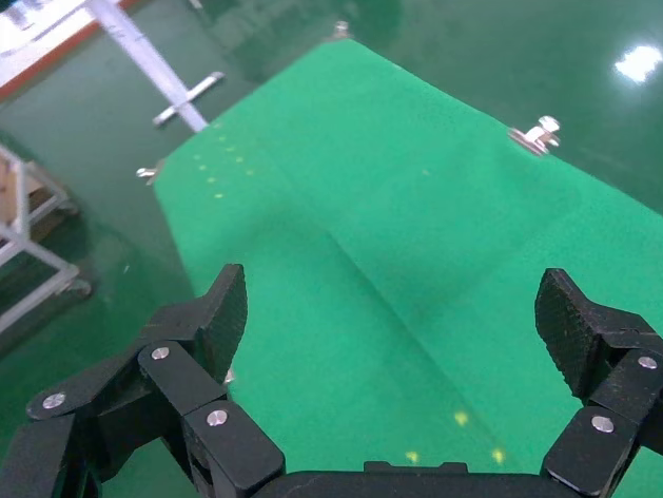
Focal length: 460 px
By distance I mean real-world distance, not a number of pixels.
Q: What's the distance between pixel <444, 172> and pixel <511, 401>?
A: 34.8 cm
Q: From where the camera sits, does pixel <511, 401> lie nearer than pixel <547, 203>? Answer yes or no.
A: Yes
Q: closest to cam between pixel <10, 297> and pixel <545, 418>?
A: Pixel <545, 418>
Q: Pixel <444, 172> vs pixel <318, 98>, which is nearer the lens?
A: Pixel <444, 172>
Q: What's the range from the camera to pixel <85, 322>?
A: 188.2 cm
